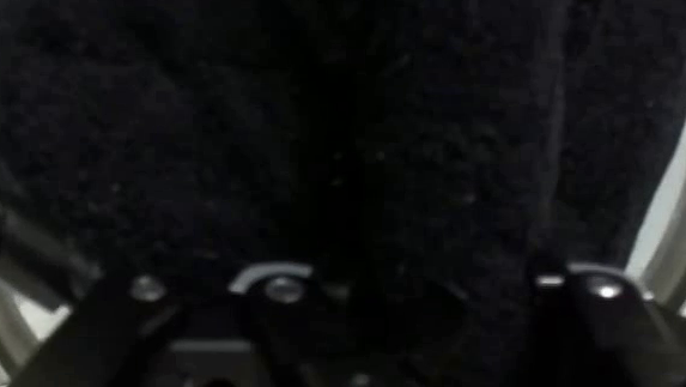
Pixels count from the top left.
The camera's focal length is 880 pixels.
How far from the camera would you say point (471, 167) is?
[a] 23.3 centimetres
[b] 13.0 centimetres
[b] 13.0 centimetres
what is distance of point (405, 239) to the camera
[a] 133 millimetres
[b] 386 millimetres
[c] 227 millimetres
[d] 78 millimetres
[a] 133 millimetres
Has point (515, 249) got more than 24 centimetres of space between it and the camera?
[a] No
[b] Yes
[a] No
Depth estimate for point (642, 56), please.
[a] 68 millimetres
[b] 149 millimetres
[b] 149 millimetres
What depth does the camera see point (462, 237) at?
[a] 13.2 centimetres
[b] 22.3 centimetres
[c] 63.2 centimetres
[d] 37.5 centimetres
[a] 13.2 centimetres
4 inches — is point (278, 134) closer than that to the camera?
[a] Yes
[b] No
[b] No
